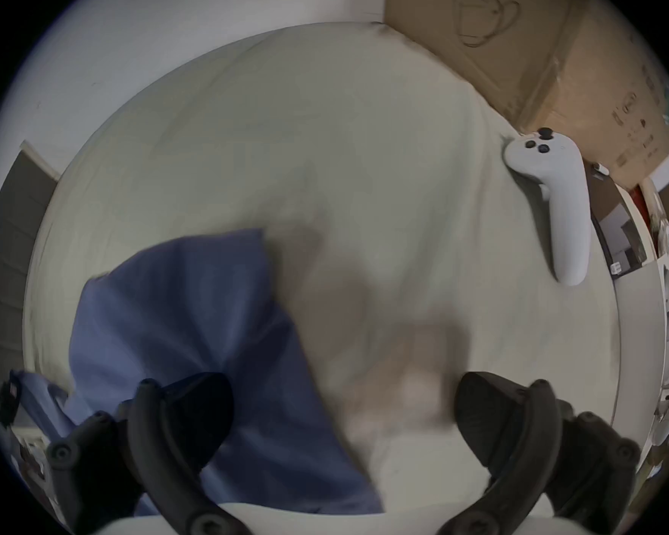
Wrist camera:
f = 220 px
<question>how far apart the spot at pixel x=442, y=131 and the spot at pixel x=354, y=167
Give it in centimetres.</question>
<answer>8.1 centimetres.</answer>
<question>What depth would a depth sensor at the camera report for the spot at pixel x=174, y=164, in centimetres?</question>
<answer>13.3 centimetres.</answer>
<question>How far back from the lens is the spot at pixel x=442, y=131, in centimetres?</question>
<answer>12.5 centimetres.</answer>
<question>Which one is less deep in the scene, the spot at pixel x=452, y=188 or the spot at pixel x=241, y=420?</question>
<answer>The spot at pixel x=241, y=420.</answer>
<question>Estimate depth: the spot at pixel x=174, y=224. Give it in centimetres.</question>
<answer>11.3 centimetres.</answer>
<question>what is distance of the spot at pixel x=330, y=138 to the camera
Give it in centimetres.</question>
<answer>12.4 centimetres.</answer>
